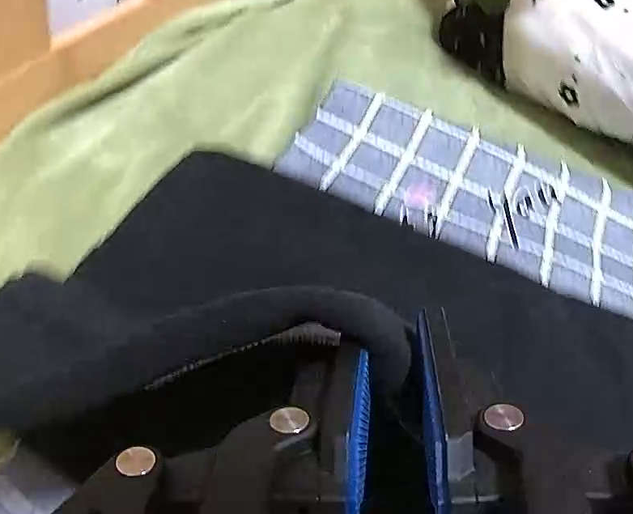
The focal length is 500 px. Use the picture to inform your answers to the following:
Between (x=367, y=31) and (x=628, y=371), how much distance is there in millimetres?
488

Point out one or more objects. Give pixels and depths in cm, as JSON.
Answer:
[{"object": "black pants", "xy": [481, 338], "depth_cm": 27.3}, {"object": "checked sheet", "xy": [602, 217], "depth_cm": 37.0}]

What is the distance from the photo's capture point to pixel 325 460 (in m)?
0.07

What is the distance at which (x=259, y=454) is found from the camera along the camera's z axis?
2.89 inches

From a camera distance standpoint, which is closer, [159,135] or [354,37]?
[159,135]

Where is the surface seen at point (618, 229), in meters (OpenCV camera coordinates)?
(0.251, -0.018, 0.365)

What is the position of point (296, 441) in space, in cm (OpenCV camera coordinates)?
(-0.4, 3.0, 7.7)

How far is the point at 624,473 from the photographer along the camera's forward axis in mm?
62

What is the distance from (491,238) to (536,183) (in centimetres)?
7.8

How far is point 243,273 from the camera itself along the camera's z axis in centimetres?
27.7

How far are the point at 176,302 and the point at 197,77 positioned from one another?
240 millimetres

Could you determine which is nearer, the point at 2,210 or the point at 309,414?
the point at 309,414

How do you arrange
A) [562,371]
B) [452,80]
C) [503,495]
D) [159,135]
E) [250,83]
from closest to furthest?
1. [503,495]
2. [562,371]
3. [159,135]
4. [250,83]
5. [452,80]

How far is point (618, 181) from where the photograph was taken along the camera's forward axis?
439 mm

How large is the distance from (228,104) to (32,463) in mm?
310

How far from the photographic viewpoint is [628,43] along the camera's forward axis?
0.38 m

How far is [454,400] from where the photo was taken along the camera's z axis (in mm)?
82

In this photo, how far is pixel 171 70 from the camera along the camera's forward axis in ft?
1.35
